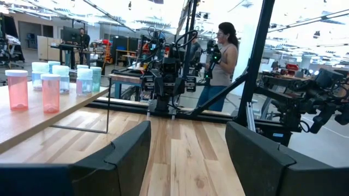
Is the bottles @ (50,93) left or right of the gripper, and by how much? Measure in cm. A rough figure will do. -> Left: 21 centimetres.
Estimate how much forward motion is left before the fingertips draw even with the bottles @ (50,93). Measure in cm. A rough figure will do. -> About 17 centimetres.
